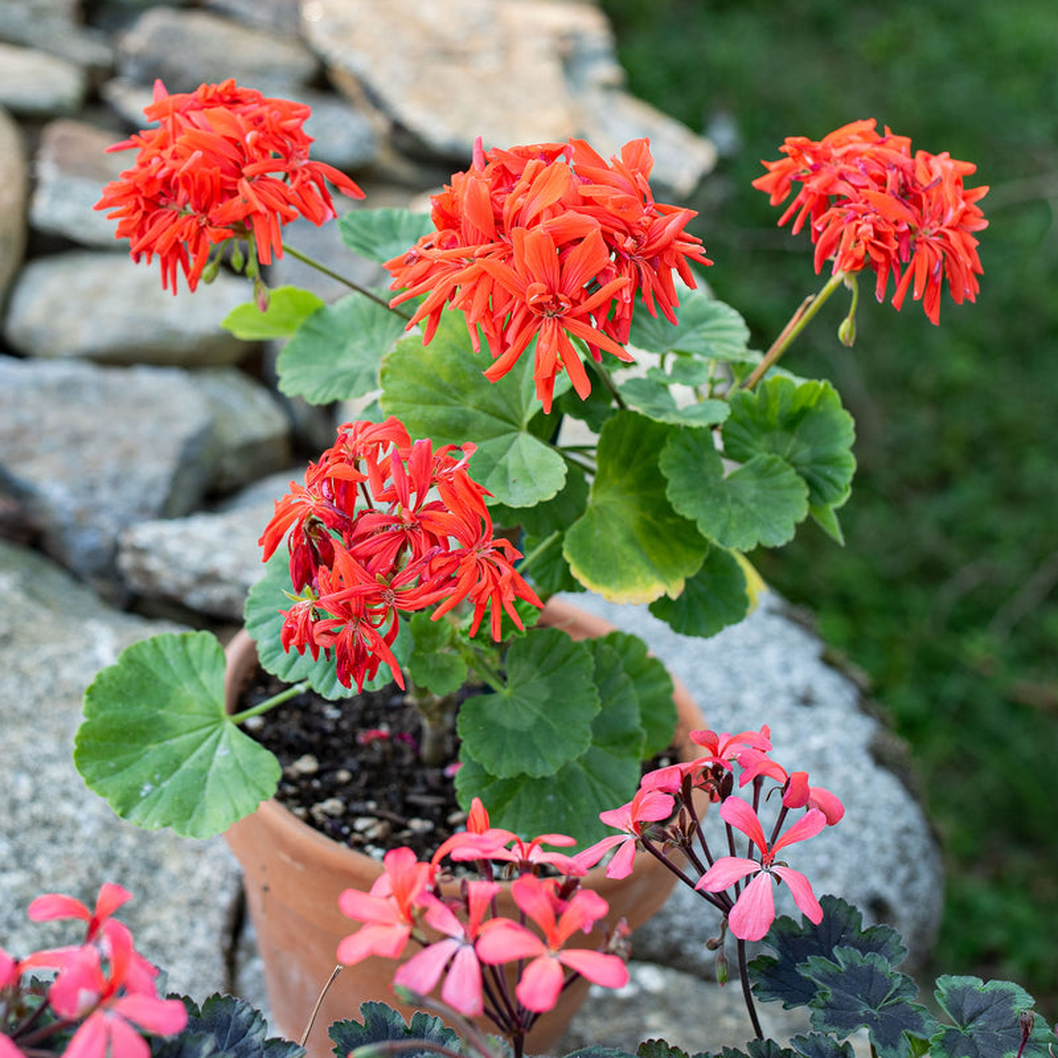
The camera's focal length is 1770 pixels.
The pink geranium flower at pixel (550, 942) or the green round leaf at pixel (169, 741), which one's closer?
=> The pink geranium flower.
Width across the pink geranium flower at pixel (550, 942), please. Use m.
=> 0.041 m.
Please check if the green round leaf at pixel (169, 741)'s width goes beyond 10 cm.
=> No.
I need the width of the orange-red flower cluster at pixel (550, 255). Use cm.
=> 10.0 cm.
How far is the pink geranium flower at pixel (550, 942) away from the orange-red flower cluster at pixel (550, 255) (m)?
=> 0.211 m.
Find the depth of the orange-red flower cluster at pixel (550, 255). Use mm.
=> 557 mm.
